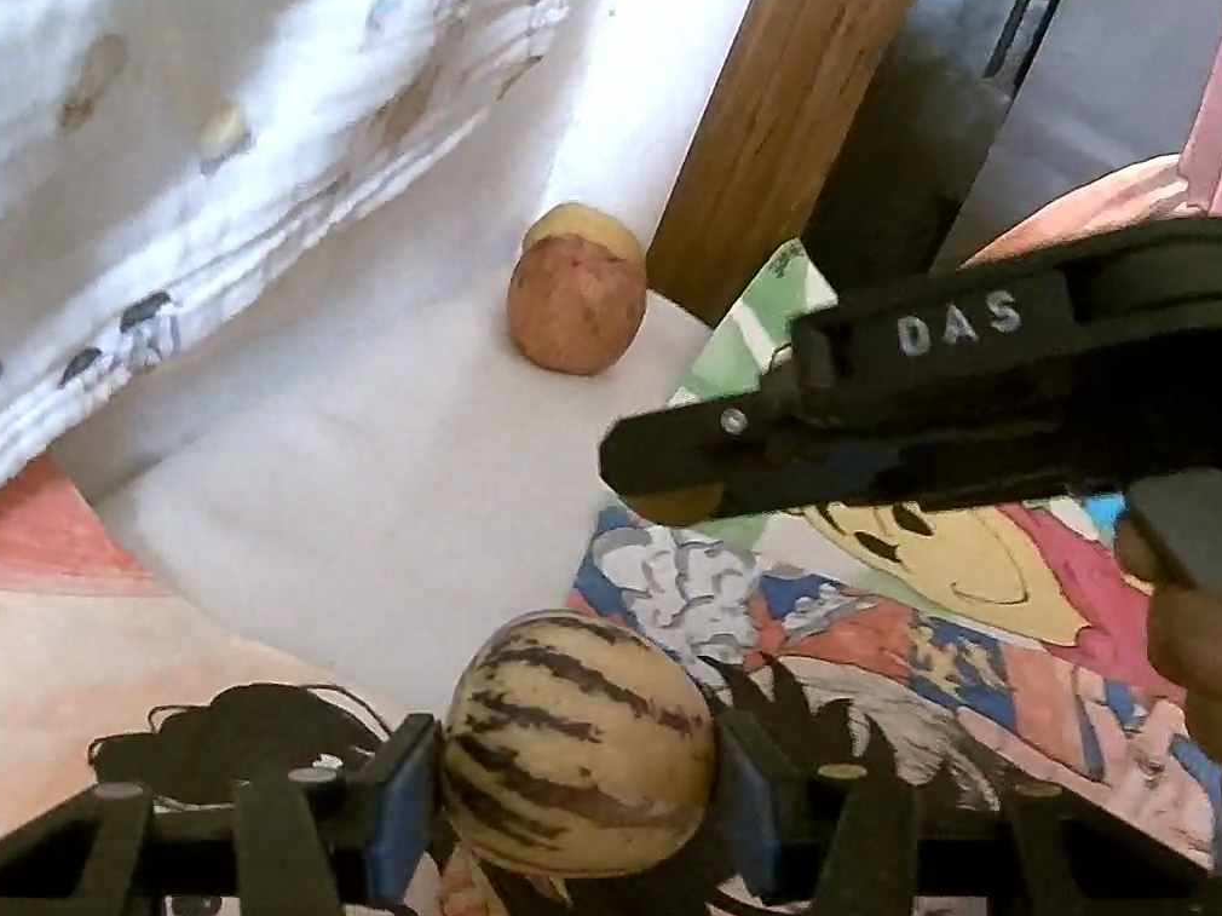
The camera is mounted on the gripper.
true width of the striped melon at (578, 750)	1.6 inches.
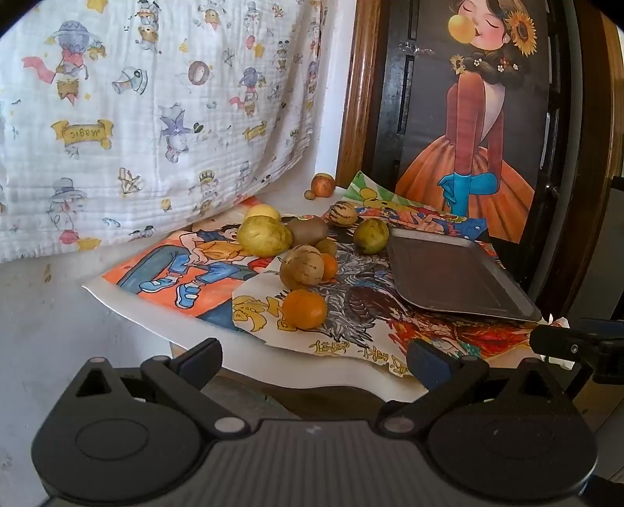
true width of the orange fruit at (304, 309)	1.5 inches.
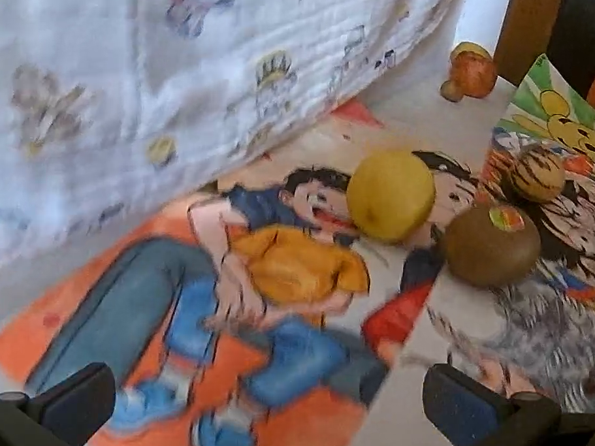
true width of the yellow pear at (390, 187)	2.0 inches.
